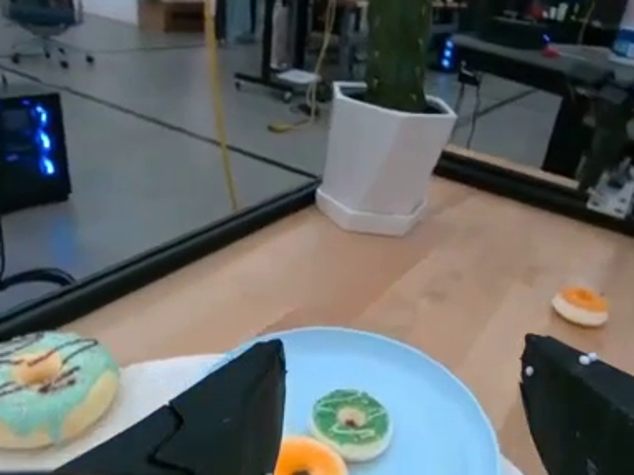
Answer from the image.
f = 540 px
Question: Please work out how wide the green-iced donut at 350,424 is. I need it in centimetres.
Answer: about 4.9 cm

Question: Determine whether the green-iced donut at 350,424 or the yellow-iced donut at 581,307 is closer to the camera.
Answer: the green-iced donut

